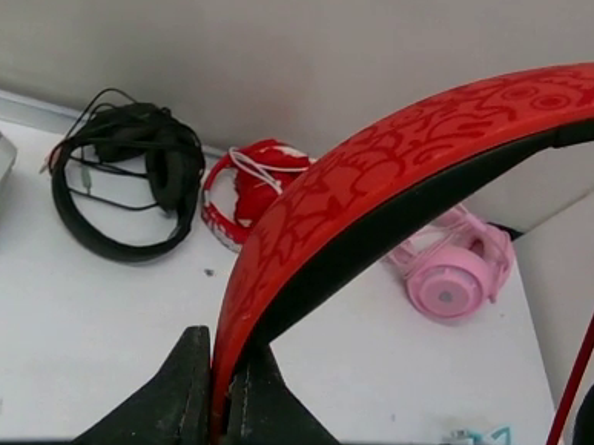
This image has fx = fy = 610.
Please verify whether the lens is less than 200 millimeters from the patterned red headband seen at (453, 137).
yes

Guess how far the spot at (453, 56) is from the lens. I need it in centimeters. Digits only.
69.3

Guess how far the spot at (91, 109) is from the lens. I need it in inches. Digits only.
27.7

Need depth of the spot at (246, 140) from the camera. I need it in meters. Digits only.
0.795

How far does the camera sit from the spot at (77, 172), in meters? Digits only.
0.662

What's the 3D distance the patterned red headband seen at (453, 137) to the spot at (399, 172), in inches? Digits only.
0.4

